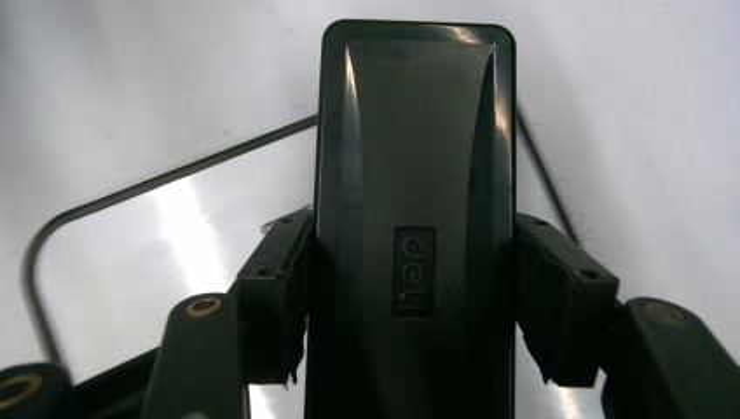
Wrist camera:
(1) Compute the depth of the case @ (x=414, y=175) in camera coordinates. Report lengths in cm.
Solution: about 8.0 centimeters
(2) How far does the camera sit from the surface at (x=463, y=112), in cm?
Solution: about 8.1 centimeters
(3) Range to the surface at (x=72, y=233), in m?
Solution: about 0.116 meters
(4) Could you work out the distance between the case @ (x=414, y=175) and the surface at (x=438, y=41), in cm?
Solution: about 3.0 centimeters
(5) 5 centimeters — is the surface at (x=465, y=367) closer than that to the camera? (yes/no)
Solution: no
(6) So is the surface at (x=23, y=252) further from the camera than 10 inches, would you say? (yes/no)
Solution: no
